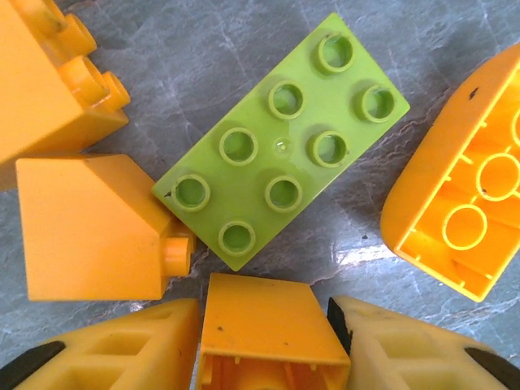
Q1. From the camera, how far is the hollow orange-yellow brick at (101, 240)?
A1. 6.9 cm.

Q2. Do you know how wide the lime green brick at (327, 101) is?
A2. 3.0 cm.

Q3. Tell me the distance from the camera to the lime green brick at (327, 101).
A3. 7.9 cm.

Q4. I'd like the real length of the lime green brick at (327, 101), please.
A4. 6.2 cm.

